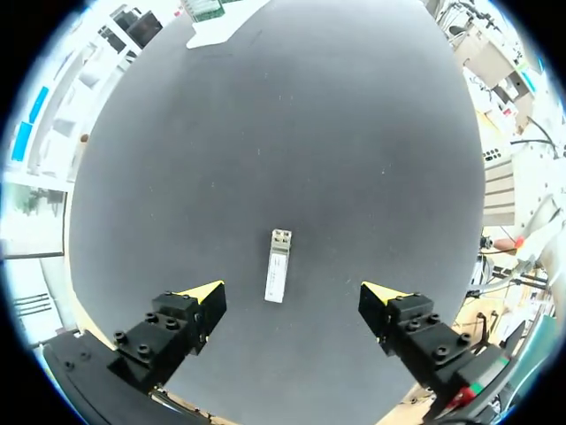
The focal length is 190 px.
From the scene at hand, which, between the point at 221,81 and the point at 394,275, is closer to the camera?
the point at 394,275

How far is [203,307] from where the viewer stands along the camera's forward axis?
73mm

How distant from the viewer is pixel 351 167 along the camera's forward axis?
0.468ft

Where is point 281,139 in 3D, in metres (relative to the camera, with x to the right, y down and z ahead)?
(-0.009, -0.065, 0.148)

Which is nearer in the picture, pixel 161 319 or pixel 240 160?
pixel 161 319

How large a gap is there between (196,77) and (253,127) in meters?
0.127

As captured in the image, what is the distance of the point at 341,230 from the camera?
14.0 cm

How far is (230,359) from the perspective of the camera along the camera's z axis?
135 millimetres

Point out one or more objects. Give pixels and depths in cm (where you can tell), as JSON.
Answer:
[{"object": "table", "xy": [336, 133], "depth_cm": 14.6}, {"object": "optical module", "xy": [276, 266], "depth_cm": 13.3}, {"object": "white stand", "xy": [213, 29]}]

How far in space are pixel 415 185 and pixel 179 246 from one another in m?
0.221

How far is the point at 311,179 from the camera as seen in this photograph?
5.67 inches

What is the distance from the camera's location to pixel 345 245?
13.9 centimetres

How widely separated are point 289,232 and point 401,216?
3.75 inches

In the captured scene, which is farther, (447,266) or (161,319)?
(447,266)

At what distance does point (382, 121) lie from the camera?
14.4 cm

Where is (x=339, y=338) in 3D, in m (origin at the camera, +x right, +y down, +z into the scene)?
(0.041, 0.106, 0.133)

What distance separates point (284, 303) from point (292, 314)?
0.040ft

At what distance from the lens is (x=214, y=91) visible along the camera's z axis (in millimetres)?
157
